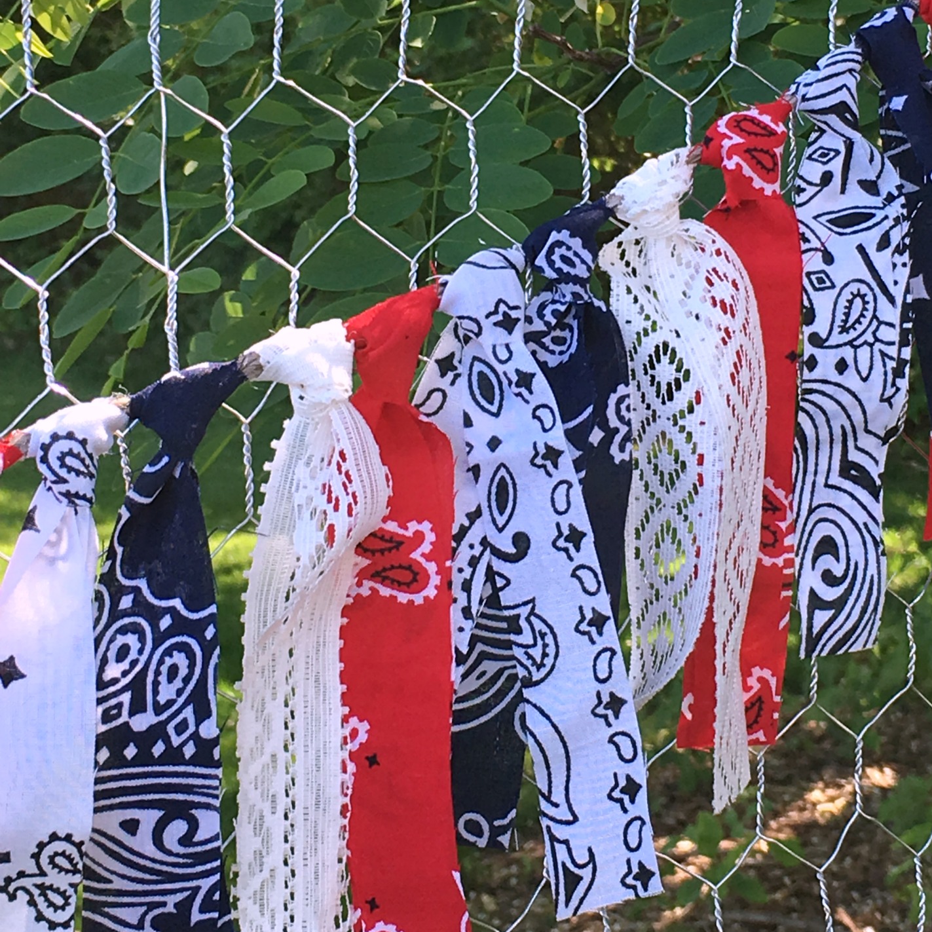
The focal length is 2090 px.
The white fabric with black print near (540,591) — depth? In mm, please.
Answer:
Roughly 526mm
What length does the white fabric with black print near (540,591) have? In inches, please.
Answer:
Roughly 6.5in
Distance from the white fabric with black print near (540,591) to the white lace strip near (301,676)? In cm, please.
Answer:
Roughly 6.3cm
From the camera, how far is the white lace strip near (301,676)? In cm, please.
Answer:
Roughly 50.9cm
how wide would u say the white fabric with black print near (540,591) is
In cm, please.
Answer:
Roughly 3.8cm
